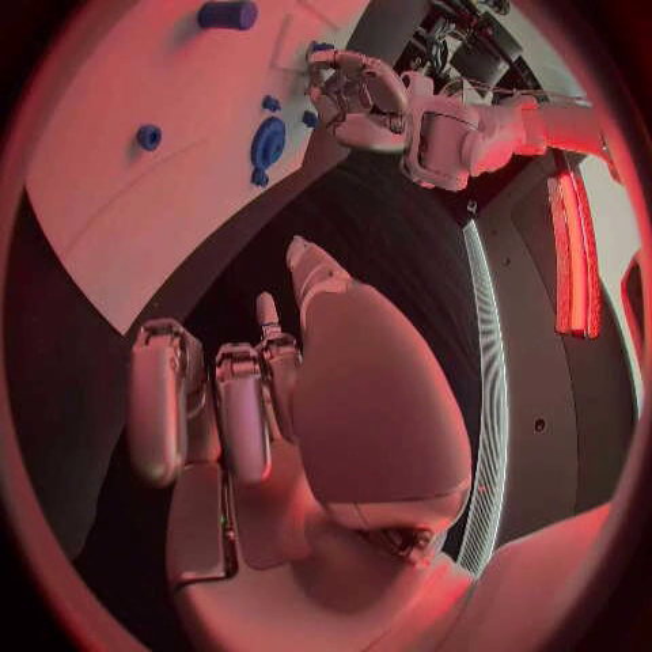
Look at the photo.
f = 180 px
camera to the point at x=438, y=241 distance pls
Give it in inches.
57.2in
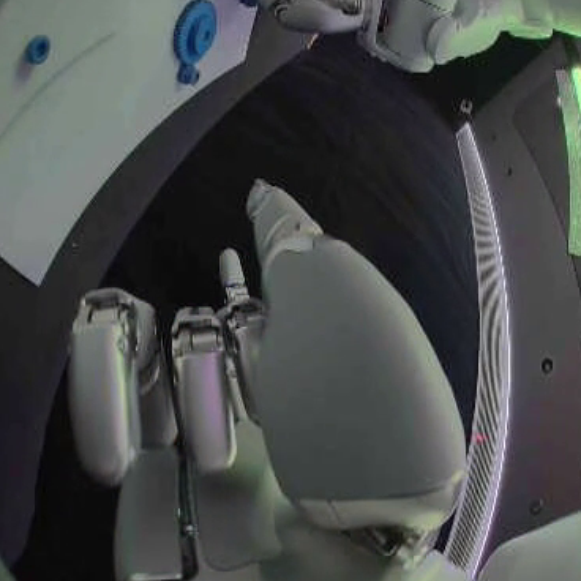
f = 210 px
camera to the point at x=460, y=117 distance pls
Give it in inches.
68.6in
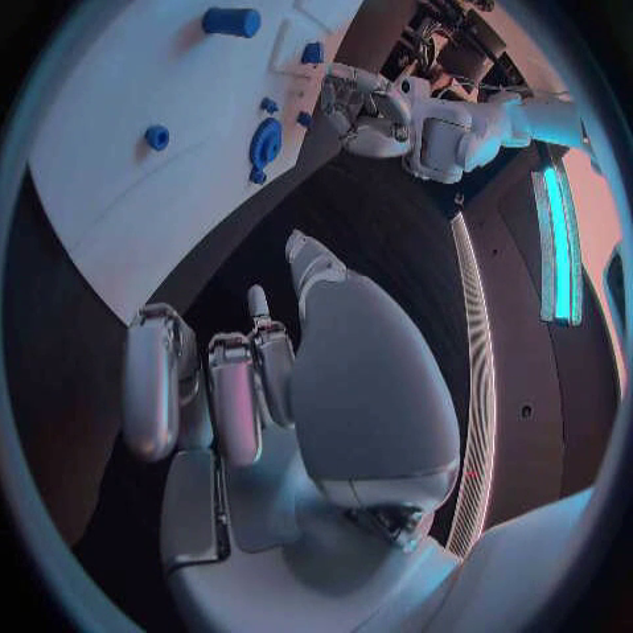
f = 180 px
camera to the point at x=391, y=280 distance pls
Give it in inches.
40.9in
